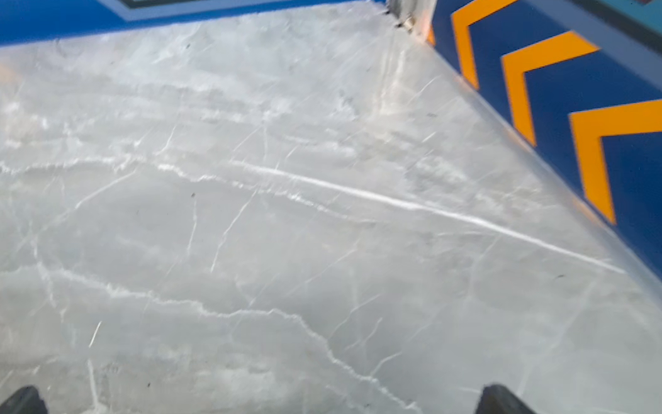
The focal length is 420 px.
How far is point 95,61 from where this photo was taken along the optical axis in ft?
1.119

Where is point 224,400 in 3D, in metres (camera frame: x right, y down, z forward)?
(-0.049, 0.079, 0.189)

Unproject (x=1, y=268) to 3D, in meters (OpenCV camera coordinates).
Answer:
(-0.181, 0.032, 0.211)

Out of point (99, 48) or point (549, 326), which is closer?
point (549, 326)

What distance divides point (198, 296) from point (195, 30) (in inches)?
10.80

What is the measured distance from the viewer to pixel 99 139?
28.0cm

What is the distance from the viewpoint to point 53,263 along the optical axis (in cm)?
21.7

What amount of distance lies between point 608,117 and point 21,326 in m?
0.387

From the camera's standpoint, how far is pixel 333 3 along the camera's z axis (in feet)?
1.558

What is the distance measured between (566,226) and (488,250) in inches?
2.12

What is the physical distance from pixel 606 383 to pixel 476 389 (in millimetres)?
59

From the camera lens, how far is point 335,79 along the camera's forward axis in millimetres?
352

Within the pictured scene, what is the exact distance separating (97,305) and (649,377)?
10.31 inches

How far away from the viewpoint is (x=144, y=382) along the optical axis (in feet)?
0.618

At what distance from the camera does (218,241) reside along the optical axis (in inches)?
9.42

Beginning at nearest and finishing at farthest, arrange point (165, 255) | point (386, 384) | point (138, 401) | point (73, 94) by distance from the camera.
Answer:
point (138, 401), point (386, 384), point (165, 255), point (73, 94)

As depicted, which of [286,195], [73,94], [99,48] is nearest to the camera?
[286,195]

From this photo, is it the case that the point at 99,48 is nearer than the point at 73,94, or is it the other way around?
the point at 73,94

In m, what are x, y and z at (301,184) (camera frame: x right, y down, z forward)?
(-0.021, -0.014, 0.274)

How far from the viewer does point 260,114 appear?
1.033 feet

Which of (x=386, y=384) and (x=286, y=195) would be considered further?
(x=286, y=195)

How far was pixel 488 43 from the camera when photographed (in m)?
0.418

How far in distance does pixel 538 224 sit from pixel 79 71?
36.0cm
